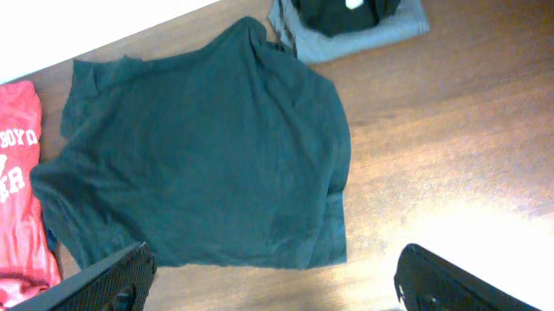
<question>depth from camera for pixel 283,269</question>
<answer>0.47 m</answer>
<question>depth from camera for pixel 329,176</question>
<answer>0.48 m</answer>
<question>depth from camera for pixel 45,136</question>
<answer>0.68 m</answer>
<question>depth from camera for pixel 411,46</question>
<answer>0.53 m</answer>
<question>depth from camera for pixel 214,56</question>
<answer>0.61 m</answer>
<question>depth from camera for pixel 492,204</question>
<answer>0.43 m</answer>
